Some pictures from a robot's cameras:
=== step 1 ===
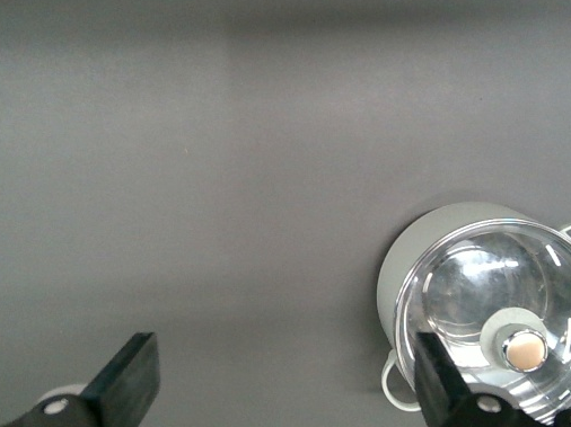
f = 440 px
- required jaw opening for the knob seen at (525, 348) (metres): 0.043
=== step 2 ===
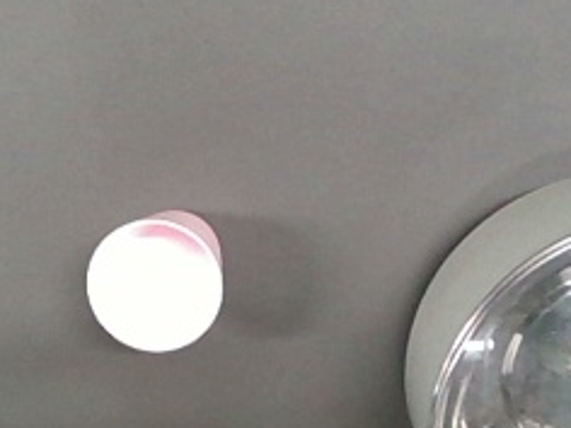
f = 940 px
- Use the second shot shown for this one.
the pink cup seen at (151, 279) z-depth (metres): 0.527
